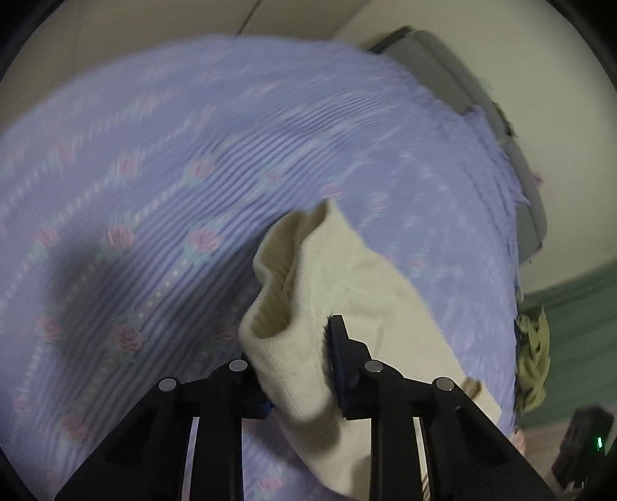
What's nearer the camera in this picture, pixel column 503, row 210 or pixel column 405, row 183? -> pixel column 405, row 183
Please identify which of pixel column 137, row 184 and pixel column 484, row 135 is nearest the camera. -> pixel column 137, row 184
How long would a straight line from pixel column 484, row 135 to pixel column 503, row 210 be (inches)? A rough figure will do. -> 18
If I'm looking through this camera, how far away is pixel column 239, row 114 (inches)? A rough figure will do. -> 8
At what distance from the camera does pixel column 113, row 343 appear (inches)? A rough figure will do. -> 4
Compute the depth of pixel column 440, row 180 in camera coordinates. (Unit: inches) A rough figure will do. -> 18
